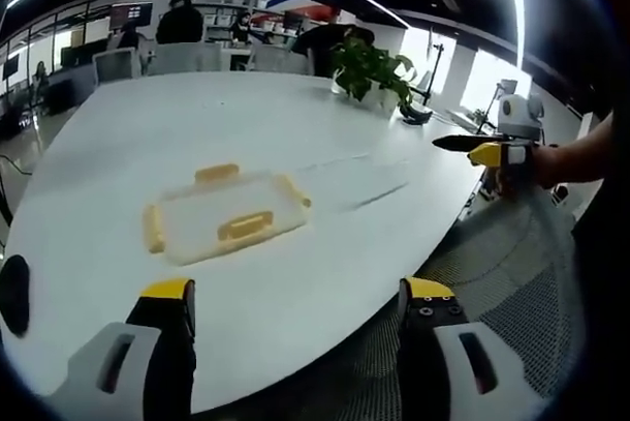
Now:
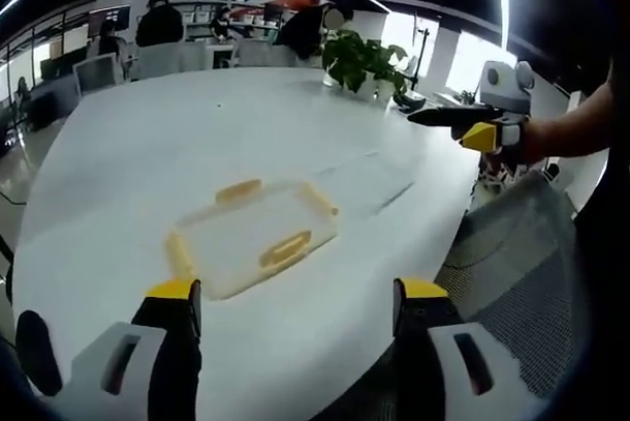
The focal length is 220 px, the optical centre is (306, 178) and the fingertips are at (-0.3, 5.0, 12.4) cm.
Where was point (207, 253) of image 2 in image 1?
[177, 224]
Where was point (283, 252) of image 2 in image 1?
[241, 228]
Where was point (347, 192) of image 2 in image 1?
[327, 188]
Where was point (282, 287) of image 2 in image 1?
[240, 263]
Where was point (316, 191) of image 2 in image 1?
[292, 183]
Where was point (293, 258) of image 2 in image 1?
[254, 237]
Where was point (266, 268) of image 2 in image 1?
[225, 242]
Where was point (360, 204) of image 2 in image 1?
[339, 200]
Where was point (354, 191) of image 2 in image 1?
[334, 188]
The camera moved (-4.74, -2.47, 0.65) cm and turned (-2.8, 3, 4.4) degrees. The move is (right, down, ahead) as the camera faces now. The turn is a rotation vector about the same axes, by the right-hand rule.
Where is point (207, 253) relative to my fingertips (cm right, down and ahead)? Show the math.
In image 1: (177, 224)
Lens distortion: too large to triangulate
Estimated depth ≈ 20.1 cm
Right of the camera ≈ -10.2 cm
Down from the camera ≈ 7.6 cm
Offset = (right, down, depth) − fingertips = (-10.2, 7.6, 20.1) − (-0.3, 5.0, 12.4) = (-9.9, 2.6, 7.7) cm
Would closing now pinch that exact spot? no
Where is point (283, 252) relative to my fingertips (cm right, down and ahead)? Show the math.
In image 1: (241, 228)
Lens distortion: small
Corrected for the turn = (241, 228) rotated by (2.8, -3, -4.4) degrees = (233, 223)
Parallax in x = 233 − 283 = -50 px
Pixels from centre = 233 − 306 = -73 px
Depth = (focal length × move right − pixels from centre × move ahead) ÷ parallax = (220 × (-4.74) − (-73) × 0.65) ÷ (-50) = (-1042.8 − (-47.45)) ÷ (-50) = -995.35 ÷ (-50) = 19.9 cm
Right of the camera ≈ -2.2 cm
Down from the camera ≈ 7.0 cm
Offset = (right, down, depth) − fingertips = (-2.2, 7.0, 19.9) − (-0.3, 5.0, 12.4) = (-1.9, 2.0, 7.5) cm
Would closing now pinch that exact spot? no
